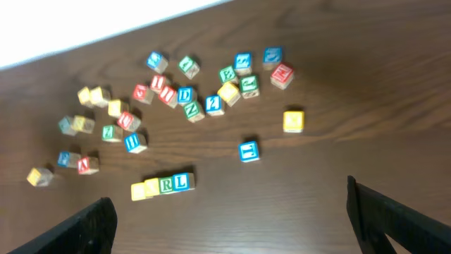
Compute the distance from the fingertips to the cube @ (188, 66). Measure in meters. Format: JSON
Answer:
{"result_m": 0.414}
